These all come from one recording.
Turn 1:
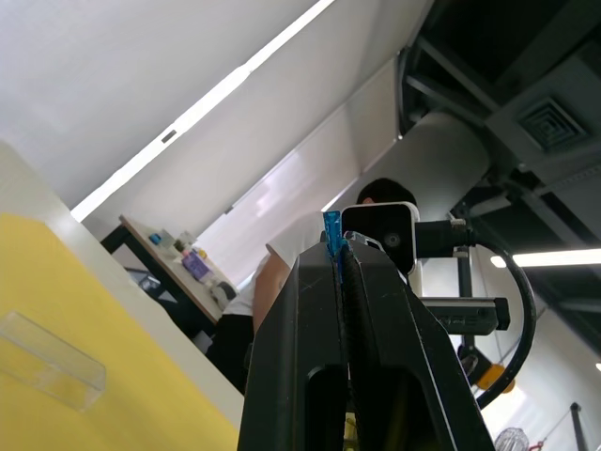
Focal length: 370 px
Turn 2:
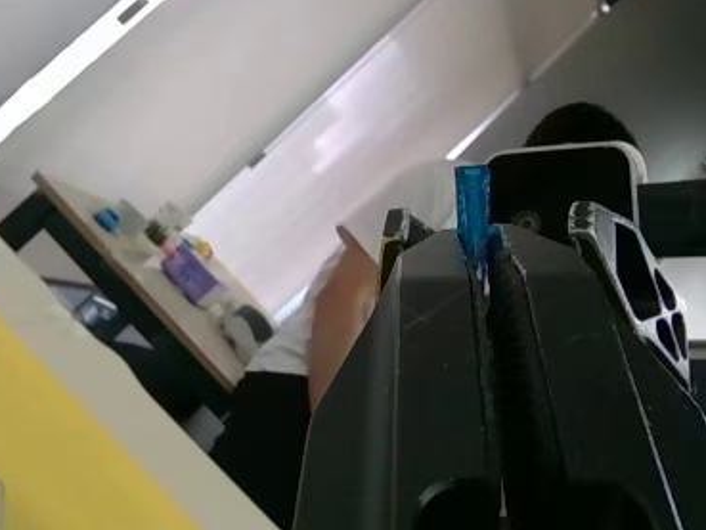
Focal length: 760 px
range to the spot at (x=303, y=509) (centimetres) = 6.2
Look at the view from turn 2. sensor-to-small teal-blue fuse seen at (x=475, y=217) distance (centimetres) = 9.3
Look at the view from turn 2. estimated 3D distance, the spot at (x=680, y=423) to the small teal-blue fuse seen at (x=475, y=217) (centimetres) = 3.8
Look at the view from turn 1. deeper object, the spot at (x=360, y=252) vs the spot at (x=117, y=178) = spot at (x=117, y=178)
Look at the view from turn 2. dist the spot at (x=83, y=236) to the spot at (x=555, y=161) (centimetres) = 115.0
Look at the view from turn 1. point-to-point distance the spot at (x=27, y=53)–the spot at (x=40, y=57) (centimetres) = 2.9
